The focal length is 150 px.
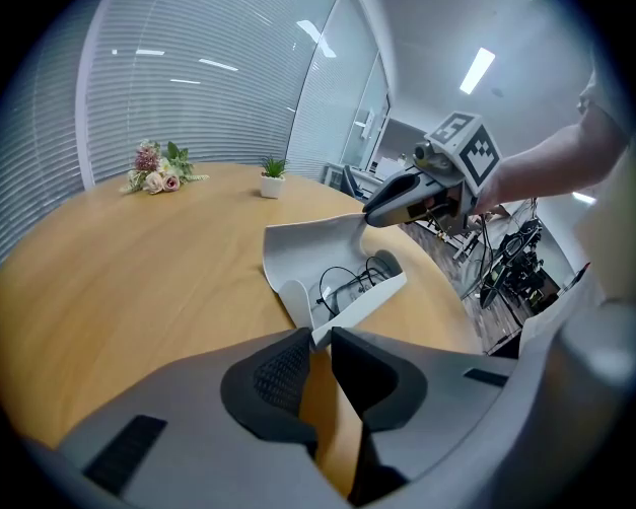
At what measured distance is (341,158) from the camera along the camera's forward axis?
1876 mm

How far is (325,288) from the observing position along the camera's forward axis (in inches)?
5.91

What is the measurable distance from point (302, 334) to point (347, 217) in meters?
0.14

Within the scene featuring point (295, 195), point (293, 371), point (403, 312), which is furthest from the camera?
point (295, 195)

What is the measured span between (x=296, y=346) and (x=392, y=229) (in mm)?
407

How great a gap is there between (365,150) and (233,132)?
9.163ft

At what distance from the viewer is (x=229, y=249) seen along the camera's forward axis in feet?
0.56

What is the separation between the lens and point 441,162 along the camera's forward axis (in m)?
0.15

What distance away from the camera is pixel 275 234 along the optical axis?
14.6 centimetres

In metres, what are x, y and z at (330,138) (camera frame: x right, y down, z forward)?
(0.128, -1.232, 1.391)

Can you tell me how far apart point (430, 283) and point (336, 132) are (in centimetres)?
183.8

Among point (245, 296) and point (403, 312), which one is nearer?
point (245, 296)

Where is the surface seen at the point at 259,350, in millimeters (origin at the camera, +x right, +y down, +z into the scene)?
(-31, 50, 70)

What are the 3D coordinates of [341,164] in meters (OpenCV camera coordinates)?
(0.302, -1.168, 1.810)

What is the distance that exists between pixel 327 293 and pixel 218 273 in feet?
0.37

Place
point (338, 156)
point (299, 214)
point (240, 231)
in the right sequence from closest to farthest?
point (240, 231)
point (299, 214)
point (338, 156)

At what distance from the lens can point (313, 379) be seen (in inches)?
3.72

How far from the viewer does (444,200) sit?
0.16 m

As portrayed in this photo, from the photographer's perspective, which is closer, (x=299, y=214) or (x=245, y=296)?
(x=245, y=296)

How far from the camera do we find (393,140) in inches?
134.60

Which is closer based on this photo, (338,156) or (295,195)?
(295,195)

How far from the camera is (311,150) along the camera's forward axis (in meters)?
1.25

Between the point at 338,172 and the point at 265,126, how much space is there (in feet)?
3.48
